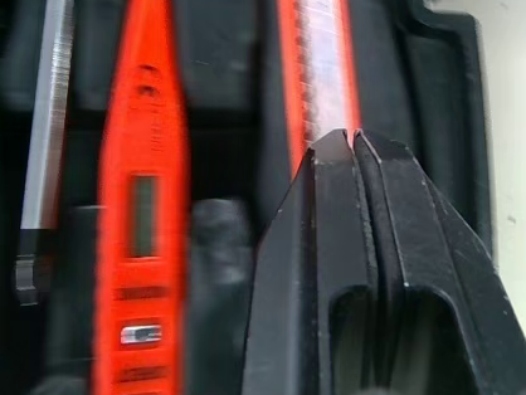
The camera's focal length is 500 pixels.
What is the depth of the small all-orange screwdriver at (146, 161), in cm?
9.8
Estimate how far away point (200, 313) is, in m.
0.100
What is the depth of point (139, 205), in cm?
10.0
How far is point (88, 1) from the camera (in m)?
0.113
